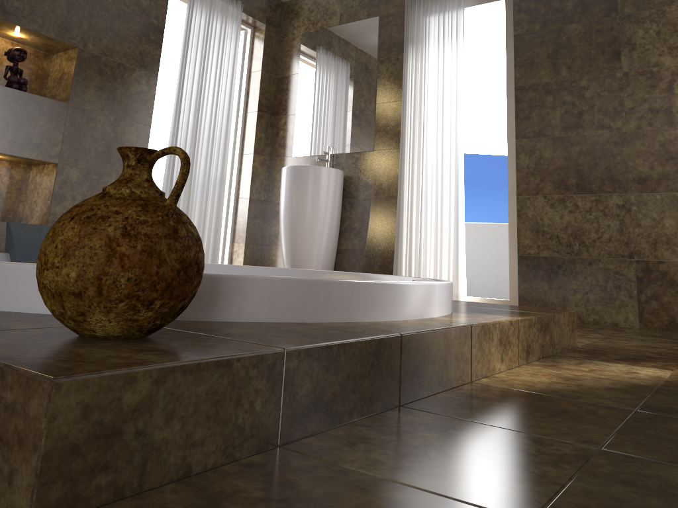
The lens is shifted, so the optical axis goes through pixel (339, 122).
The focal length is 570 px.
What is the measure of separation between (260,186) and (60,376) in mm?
4159

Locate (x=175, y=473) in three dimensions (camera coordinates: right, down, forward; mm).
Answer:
(-180, 385, 628)

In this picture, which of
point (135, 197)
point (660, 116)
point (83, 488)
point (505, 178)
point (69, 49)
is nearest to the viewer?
point (83, 488)

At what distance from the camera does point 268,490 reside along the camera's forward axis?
616mm

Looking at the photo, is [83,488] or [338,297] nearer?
[83,488]

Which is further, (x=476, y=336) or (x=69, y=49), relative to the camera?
(x=69, y=49)

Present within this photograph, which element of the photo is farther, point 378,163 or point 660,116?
point 378,163

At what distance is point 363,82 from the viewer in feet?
14.5

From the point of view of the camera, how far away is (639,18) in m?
3.37

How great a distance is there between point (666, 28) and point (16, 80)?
12.1ft

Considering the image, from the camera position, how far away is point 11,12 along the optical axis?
3158mm

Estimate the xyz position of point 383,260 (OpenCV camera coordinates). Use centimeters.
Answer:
(31, 96, 397)

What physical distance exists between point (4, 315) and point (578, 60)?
3.34m

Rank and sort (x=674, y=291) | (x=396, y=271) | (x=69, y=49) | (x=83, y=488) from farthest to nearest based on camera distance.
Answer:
(x=396, y=271)
(x=69, y=49)
(x=674, y=291)
(x=83, y=488)

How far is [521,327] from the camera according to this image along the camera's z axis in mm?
1598

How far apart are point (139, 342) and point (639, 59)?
3311mm

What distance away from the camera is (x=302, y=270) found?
8.73 feet

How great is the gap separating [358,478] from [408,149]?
3.42 meters

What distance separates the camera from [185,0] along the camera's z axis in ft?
14.9

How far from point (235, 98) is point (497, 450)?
4234 mm

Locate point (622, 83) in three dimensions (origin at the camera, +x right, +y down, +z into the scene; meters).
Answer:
(1.65, -0.23, 3.34)

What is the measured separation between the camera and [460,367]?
1250mm

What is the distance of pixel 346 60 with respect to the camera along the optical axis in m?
4.55
